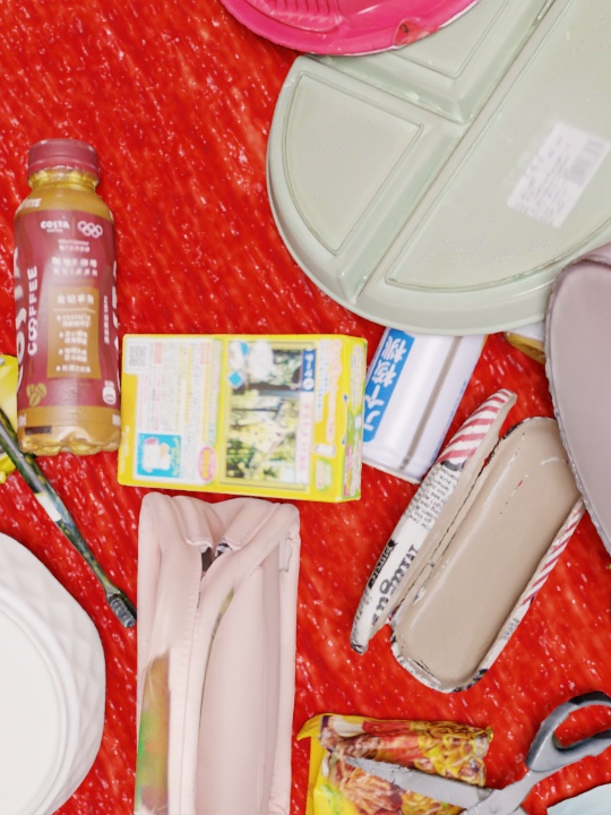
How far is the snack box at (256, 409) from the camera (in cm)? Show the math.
Edge pixels: (121, 418), (363, 418)
True size ≈ 13.2 cm
Size in pixels = 363 - 121 = 242 px
Focal length ≈ 1040 px
Distance from the camera = focal length * true size / size in pixels = 1040 * 13.2 / 242 = 56.7 cm
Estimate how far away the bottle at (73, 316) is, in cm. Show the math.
Edge pixels: (63, 138), (69, 452)
True size ≈ 17.7 cm
Size in pixels = sqrt((69 - 63)^2 + (452 - 138)^2) = 314 px
Distance from the camera = focal length * true size / size in pixels = 1040 * 17.7 / 314 = 58.6 cm
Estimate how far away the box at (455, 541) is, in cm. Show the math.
Edge pixels: (553, 418), (401, 665)
True size ≈ 15.4 cm
Size in pixels = sqrt((553 - 401)^2 + (665 - 418)^2) = 290 px
Distance from the camera = focal length * true size / size in pixels = 1040 * 15.4 / 290 = 55.2 cm
